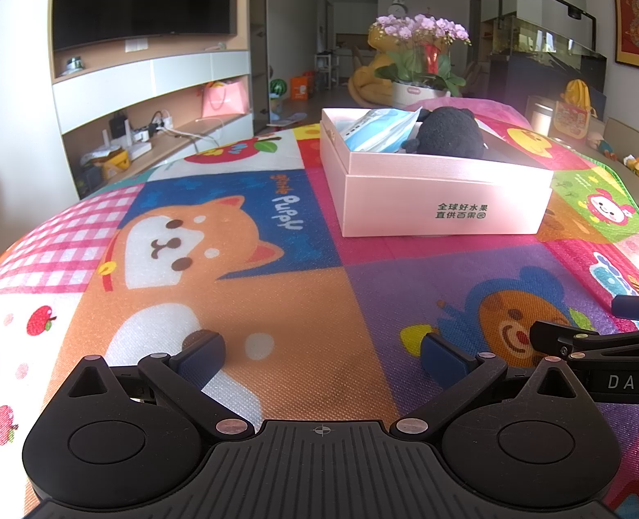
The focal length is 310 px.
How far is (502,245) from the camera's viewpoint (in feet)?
0.754

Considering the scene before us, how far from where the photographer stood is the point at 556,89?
144.8 centimetres

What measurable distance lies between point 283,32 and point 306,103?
103.1 cm

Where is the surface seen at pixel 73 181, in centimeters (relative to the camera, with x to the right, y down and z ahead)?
(-87.6, -28.1, 80.7)

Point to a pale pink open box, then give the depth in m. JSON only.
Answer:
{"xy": [444, 206], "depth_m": 0.222}

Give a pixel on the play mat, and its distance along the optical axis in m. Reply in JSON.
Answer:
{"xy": [238, 255], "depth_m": 0.219}

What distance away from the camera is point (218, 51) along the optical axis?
153.6 cm

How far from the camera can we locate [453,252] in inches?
8.74

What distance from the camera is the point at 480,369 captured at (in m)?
0.081

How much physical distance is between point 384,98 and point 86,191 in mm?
1621

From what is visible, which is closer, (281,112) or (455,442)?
(455,442)

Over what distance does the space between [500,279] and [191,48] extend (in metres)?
2.034

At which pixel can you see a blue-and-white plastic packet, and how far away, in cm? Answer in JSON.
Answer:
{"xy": [377, 124], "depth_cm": 26.6}

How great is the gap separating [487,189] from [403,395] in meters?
0.174

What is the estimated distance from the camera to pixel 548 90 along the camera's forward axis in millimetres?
1475

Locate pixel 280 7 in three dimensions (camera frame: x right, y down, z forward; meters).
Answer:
(-0.473, -3.026, 2.735)

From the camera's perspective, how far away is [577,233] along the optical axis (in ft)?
0.869

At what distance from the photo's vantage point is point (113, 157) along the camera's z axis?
107.3 cm

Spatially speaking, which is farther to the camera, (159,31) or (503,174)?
(159,31)

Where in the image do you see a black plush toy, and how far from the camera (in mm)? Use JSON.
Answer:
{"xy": [449, 133], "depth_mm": 268}

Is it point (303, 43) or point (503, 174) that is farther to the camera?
point (303, 43)
